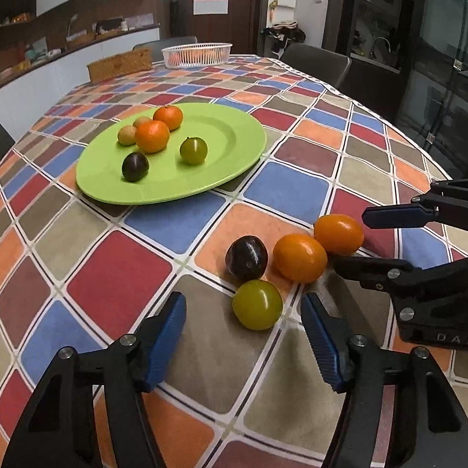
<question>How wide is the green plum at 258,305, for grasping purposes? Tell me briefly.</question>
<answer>Probably around 28 mm.</answer>
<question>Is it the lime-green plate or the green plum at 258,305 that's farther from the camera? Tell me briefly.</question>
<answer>I think the lime-green plate.</answer>
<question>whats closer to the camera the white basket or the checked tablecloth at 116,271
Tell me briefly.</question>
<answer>It's the checked tablecloth.</answer>
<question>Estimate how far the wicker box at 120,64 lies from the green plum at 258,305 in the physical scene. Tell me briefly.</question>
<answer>Somewhere around 954 mm.</answer>
